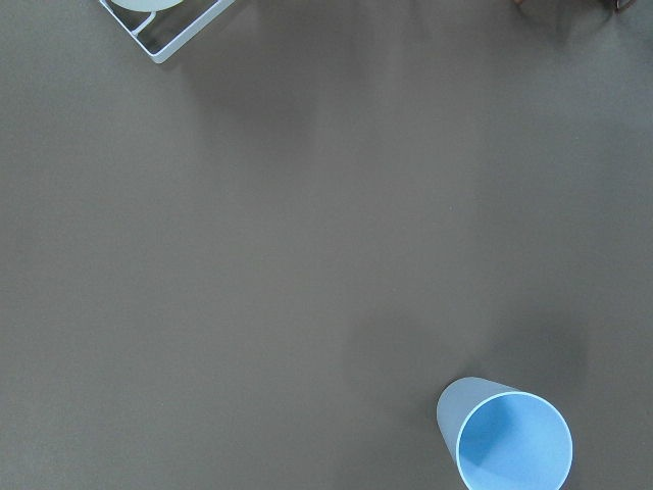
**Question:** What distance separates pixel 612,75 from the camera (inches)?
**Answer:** Approximately 15.9 inches

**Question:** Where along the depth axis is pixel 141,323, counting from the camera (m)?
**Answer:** Approximately 0.372 meters

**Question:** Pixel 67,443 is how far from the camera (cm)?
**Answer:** Approximately 36.5 centimeters

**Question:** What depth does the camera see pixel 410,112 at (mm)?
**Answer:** Approximately 392 millimeters

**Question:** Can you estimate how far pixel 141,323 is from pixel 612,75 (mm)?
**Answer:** Approximately 443 millimeters

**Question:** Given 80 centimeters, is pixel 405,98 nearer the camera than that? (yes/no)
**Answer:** Yes

